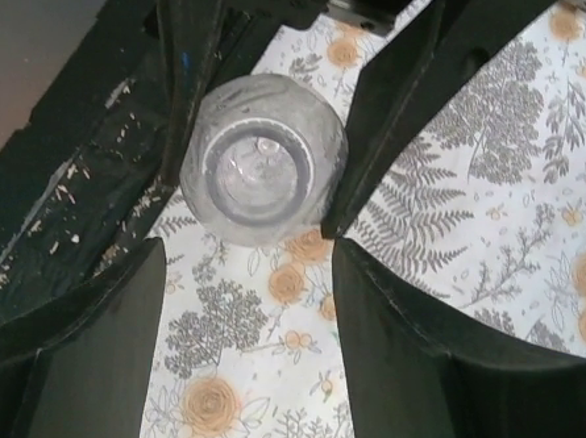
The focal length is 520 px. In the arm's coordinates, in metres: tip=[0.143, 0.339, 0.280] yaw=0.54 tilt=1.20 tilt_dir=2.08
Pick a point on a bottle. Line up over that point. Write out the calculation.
Bottle: pixel (266, 155)
Where the gripper would land: (227, 320)
Offset right in the image ~ 0.005 m
Offset up in the image ~ 0.027 m
Image right, in the arm's axes = (cos(yaw), sin(yaw)) = (cos(0.54), sin(0.54)) = (0.858, 0.514)
Image up, in the arm's axes = (-sin(yaw), cos(yaw)) = (-0.514, 0.858)
Move = offset right * image right + offset up * image up = 0.005 * (0.858, 0.514) + 0.027 * (-0.514, 0.858) = (-0.010, 0.026) m
Goal = tip + move = (0.143, 0.339) + (-0.010, 0.026) = (0.133, 0.365) m
Distance to move = sqrt((-0.010)**2 + 0.026**2) = 0.028 m
Lined up to begin with (within 0.02 m)? 0.028 >= 0.02, so no
